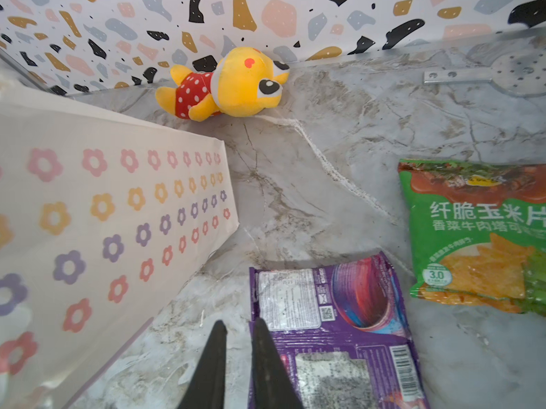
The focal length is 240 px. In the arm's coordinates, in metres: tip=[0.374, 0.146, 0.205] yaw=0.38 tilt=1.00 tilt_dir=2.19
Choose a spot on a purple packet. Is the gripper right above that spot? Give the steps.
Purple packet: at (332, 312)
Spot straight below the gripper: (294, 331)
Gap right in the image ~ 0.037 m
Gap up in the image ~ 0.015 m
Image right, in the arm's axes = (cos(yaw), sin(yaw)) = (cos(0.38), sin(0.38)) = (0.929, 0.371)
Image up, in the arm's axes = (-sin(yaw), cos(yaw)) = (-0.371, 0.929)
Move = gap right * image right + gap up * image up = 0.037 * (0.929, 0.371) + 0.015 * (-0.371, 0.929) = (0.029, 0.028) m
Goal = tip + move = (0.374, 0.146) + (0.029, 0.028) = (0.403, 0.174) m
Length of the move = sqrt(0.029**2 + 0.028**2) = 0.040 m
Lined up (within 0.02 m)? 0.040 >= 0.02, so no
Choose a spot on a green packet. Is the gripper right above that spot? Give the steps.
Green packet: at (495, 243)
Spot straight below the gripper: (294, 331)
Gap right in the image ~ 0.180 m
Gap up in the image ~ 0.062 m
Image right, in the arm's axes = (cos(yaw), sin(yaw)) = (cos(0.38), sin(0.38)) = (0.929, 0.371)
Image up, in the arm's axes = (-sin(yaw), cos(yaw)) = (-0.371, 0.929)
Move = gap right * image right + gap up * image up = 0.180 * (0.929, 0.371) + 0.062 * (-0.371, 0.929) = (0.144, 0.124) m
Goal = tip + move = (0.374, 0.146) + (0.144, 0.124) = (0.518, 0.270) m
Length of the move = sqrt(0.144**2 + 0.124**2) = 0.190 m
Lined up (within 0.02 m)? 0.190 >= 0.02, so no
